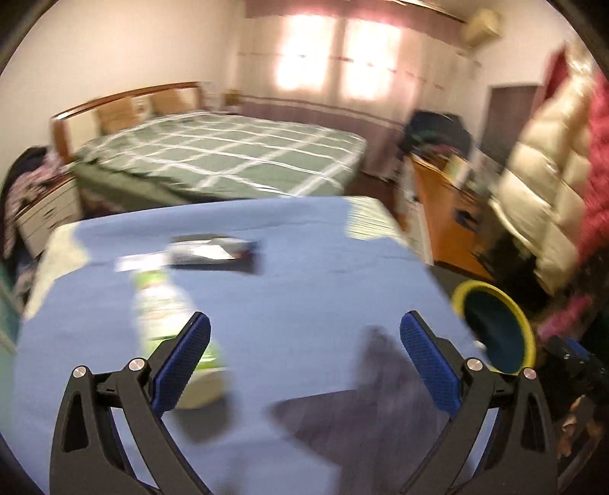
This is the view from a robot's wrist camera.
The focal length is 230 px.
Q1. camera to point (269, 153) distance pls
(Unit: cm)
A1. 125 cm

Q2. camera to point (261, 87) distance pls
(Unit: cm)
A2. 270 cm

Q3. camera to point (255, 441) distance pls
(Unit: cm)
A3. 14 cm

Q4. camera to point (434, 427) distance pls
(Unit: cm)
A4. 15 cm

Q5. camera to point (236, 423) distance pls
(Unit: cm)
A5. 15 cm

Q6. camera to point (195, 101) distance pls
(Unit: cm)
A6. 235 cm

